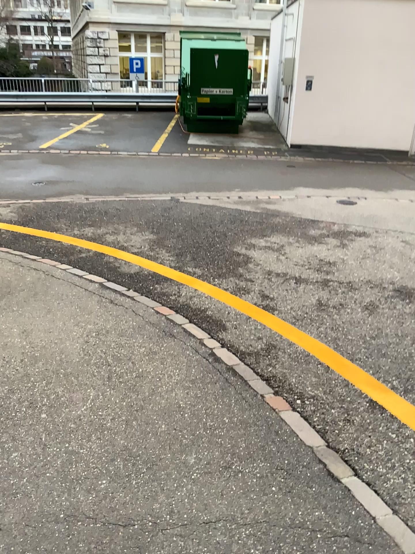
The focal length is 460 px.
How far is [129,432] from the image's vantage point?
7.40ft

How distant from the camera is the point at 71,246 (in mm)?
4633

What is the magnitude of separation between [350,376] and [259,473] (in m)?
1.00

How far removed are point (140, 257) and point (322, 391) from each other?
2407 millimetres

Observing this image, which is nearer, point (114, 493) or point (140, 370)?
point (114, 493)

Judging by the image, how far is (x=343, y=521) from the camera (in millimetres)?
1828

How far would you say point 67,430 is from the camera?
2.25 meters

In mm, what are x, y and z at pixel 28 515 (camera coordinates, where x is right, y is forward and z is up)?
(-706, 1821, -965)

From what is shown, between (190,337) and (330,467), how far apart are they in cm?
130

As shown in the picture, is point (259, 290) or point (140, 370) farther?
point (259, 290)

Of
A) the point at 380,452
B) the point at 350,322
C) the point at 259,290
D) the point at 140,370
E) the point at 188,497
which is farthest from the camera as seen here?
the point at 259,290

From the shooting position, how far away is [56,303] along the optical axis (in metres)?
3.50

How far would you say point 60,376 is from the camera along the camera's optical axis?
8.71ft

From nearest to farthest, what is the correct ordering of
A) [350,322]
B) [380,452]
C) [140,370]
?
[380,452], [140,370], [350,322]

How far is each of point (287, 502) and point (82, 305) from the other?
2.14m

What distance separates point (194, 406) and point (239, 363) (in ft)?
1.67

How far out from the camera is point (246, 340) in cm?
314

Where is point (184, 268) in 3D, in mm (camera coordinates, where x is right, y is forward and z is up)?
(-214, 4297, 24)

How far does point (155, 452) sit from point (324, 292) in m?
2.24

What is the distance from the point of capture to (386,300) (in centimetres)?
375

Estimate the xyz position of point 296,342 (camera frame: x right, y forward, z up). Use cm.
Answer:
(61, 314, -48)

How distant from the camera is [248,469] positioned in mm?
2062
